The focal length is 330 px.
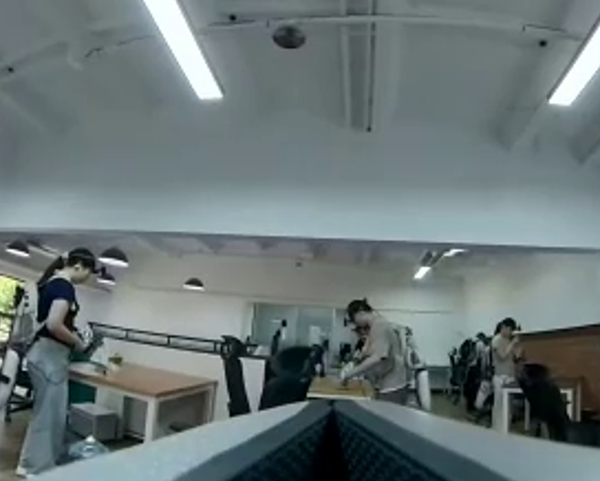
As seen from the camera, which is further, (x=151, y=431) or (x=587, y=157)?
(x=587, y=157)

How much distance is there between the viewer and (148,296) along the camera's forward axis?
608.9 cm

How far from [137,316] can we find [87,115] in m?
3.776

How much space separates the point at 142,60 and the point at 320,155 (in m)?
2.088

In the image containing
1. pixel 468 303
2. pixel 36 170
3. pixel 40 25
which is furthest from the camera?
pixel 468 303

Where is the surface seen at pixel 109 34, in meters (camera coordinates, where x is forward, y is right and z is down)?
(2.653, -1.832, -1.957)

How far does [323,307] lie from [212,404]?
323.4cm

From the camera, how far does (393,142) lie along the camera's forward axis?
3.268 metres

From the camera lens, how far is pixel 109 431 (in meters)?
2.573

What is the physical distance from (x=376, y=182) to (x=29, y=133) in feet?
16.687

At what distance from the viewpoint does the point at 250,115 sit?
362.9 cm

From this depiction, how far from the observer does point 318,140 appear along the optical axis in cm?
340.3

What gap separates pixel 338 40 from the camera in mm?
2568

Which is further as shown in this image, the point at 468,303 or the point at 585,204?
the point at 468,303

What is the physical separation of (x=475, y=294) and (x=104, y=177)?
19.344 feet

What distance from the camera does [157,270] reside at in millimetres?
6198

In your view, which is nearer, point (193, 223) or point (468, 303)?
point (193, 223)

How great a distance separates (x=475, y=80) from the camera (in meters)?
2.611

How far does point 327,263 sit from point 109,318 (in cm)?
448.1

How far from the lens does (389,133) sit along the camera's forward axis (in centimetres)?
330.6

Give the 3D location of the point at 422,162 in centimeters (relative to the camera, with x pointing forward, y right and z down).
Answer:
(315.8, 122.5, -79.4)

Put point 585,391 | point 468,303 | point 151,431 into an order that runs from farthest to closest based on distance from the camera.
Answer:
point 468,303 → point 585,391 → point 151,431

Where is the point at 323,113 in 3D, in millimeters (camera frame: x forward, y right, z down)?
(3499, 245, -1394)
